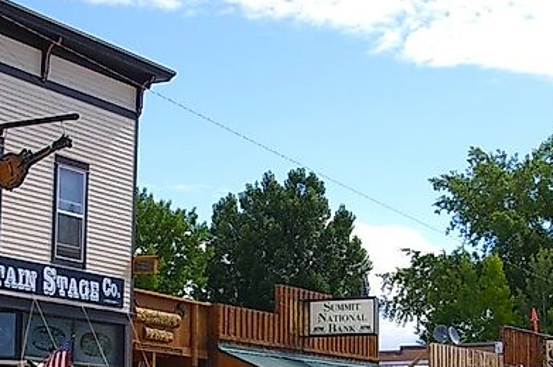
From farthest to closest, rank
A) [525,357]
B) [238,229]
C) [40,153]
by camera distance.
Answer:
[238,229] → [525,357] → [40,153]

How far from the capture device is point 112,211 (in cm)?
2636

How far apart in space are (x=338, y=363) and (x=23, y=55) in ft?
42.1

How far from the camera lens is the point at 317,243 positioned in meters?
65.9

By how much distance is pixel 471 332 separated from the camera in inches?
2547

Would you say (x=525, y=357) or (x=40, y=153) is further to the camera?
(x=525, y=357)

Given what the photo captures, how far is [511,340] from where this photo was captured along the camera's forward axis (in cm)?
4499

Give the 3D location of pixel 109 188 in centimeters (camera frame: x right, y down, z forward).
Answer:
(-336, 10, 2638)

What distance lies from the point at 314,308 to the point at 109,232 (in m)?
7.51

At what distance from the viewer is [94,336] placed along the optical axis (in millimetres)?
25499

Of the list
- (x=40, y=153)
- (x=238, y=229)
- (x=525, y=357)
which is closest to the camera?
(x=40, y=153)

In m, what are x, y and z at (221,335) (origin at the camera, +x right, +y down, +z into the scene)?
(-1.20, 3.32, 28.58)

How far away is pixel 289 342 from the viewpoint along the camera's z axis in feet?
103

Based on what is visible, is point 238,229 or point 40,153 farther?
point 238,229

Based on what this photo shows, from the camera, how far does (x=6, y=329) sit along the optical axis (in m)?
23.5

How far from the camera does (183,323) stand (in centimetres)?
2816

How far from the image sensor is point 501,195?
74.1m

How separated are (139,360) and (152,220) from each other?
38355mm

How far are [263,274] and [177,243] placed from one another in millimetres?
4783

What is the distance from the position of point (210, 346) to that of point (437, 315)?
43281 millimetres

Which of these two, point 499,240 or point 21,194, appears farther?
point 499,240

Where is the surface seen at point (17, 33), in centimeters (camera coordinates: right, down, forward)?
(-479, -279, 2436)

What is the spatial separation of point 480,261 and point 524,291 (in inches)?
164
